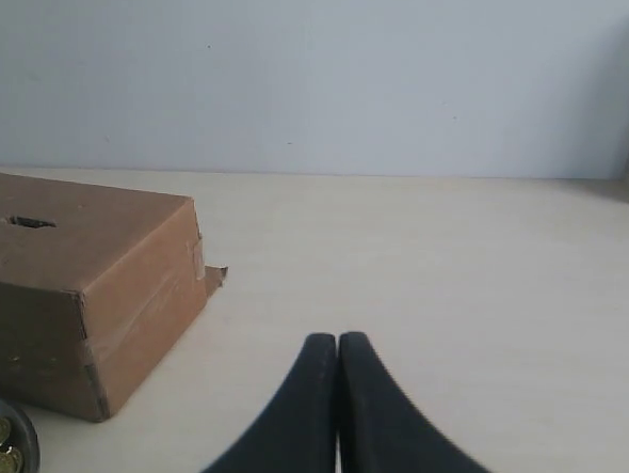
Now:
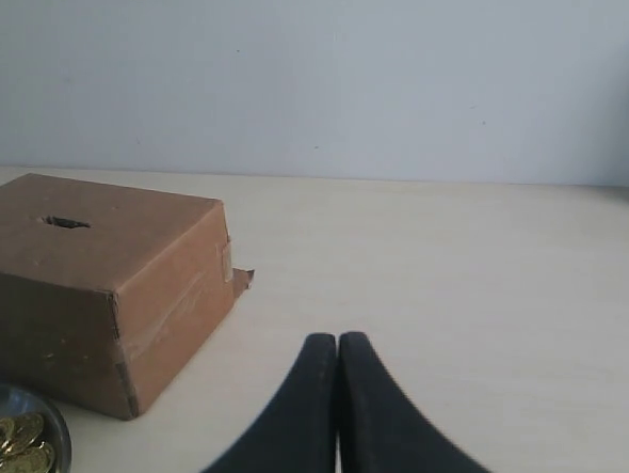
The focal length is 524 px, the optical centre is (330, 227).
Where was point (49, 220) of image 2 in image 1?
[13, 220]
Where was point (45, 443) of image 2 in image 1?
[12, 448]
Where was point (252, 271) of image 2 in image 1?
[225, 269]
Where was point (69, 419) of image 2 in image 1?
[37, 422]
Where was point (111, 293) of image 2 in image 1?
[77, 293]
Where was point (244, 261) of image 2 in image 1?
[216, 258]
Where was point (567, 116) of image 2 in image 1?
[536, 110]
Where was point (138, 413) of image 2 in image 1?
[108, 415]
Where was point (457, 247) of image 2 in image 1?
[431, 240]
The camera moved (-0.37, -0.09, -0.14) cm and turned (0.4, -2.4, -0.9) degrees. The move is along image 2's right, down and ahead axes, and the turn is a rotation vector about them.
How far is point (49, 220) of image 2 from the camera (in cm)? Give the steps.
In image 1: (13, 220)
Lens distortion: small
With the camera's turn undone = (13, 220) rotated by (-0.4, 2.4, 0.9) degrees = (42, 219)
Parallax in x = 42 - 49 = -7 px, too small to triangulate
Depth by eye: about 39.1 cm
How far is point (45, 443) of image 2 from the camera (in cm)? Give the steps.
In image 1: (12, 448)
Lens distortion: small
With the camera's turn undone = (12, 448) rotated by (-0.4, 2.4, 0.9) degrees = (37, 442)
Parallax in x = 37 - 45 = -8 px, too small to triangulate
Depth by eye: about 32.0 cm
